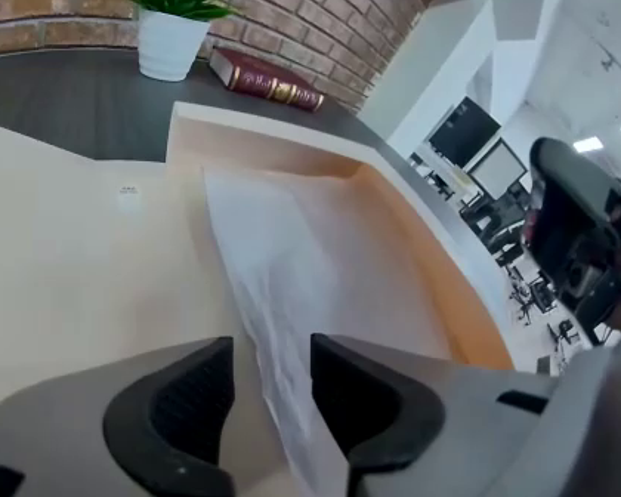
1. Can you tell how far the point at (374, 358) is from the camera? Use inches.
3.1
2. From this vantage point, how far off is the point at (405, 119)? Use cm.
84.1
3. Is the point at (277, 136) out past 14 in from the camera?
No
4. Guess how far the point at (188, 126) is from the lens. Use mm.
126
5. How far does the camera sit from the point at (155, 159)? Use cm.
15.7
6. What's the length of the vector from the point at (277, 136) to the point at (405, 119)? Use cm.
92.5
